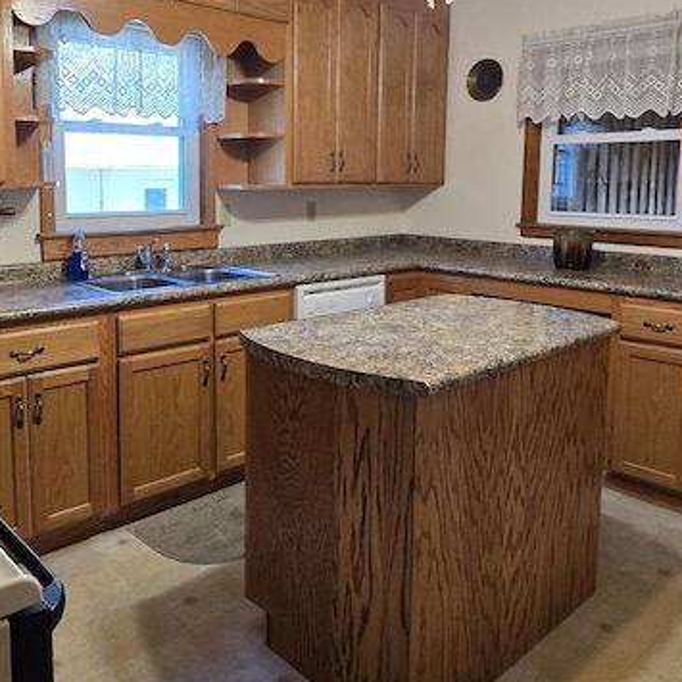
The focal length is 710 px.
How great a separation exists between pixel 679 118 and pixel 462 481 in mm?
2577

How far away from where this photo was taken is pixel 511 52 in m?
3.96

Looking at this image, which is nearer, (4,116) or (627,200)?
(4,116)

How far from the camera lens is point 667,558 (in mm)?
2769

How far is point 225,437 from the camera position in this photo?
9.93ft

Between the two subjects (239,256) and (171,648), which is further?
(239,256)

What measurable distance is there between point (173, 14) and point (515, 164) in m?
2.12

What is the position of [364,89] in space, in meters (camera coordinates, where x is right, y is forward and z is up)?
(0.12, 3.73, 1.36)

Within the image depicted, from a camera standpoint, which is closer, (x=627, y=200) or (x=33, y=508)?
(x=33, y=508)

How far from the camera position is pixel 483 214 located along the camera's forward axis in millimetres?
4254

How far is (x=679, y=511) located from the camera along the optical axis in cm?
315

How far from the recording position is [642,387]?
3.15 meters

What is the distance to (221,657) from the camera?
2097 mm

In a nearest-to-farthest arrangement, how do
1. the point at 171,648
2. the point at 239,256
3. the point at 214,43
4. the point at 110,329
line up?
1. the point at 171,648
2. the point at 110,329
3. the point at 214,43
4. the point at 239,256

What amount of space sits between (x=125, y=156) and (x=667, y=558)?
108 inches

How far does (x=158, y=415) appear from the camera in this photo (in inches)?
109

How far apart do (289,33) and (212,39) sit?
47 cm

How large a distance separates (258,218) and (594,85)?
6.03 feet

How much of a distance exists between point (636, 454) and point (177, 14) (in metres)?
2.69

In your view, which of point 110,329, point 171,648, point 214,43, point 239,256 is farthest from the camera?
point 239,256

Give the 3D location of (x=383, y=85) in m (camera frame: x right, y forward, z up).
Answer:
(0.23, 3.83, 1.41)

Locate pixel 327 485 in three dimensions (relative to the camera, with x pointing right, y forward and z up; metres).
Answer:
(-0.04, 1.81, -0.35)

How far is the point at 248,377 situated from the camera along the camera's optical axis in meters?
1.94
